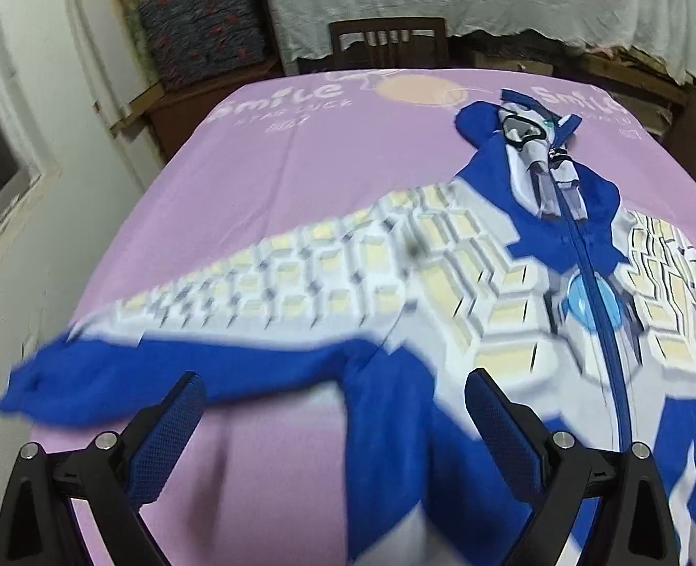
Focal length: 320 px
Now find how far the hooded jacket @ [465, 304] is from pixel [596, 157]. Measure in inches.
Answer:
14.0
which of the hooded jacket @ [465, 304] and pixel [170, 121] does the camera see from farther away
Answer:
pixel [170, 121]
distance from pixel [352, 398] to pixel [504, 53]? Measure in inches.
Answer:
50.1
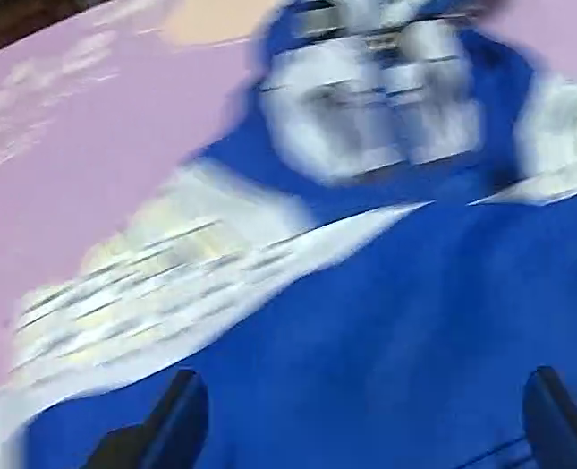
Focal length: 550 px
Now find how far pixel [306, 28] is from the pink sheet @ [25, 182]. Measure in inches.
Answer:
8.7
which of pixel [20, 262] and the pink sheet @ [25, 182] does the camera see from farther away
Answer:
pink sheet @ [25, 182]
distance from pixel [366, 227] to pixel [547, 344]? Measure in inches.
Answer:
3.3
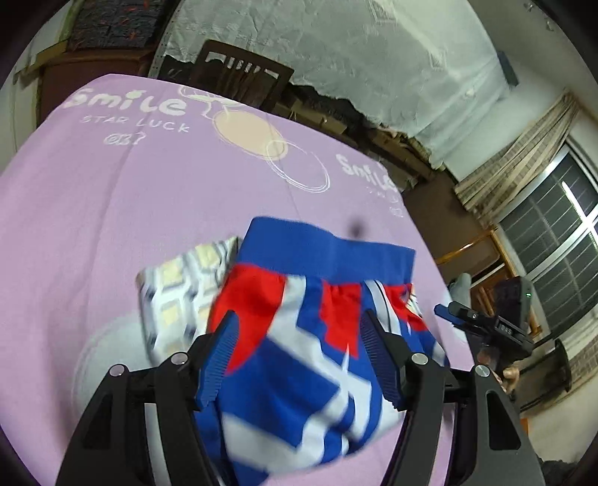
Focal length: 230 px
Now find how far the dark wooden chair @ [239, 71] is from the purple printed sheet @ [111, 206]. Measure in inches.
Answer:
31.5
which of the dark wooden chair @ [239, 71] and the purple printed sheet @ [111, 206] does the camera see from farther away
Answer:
dark wooden chair
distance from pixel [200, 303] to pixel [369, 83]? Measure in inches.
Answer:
47.0
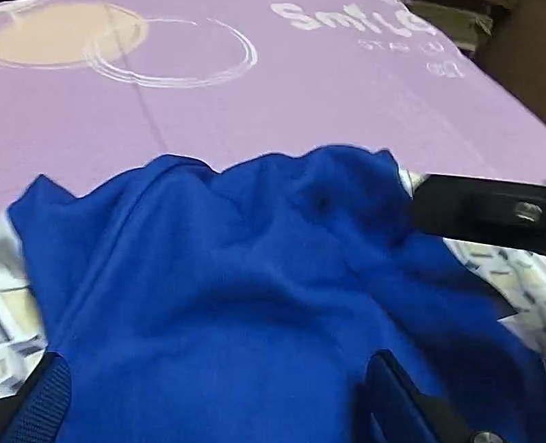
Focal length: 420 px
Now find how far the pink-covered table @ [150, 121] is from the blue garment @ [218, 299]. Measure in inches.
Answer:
6.6
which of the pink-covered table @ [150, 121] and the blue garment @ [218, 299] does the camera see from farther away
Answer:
pink-covered table
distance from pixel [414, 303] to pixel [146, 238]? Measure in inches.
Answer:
3.9
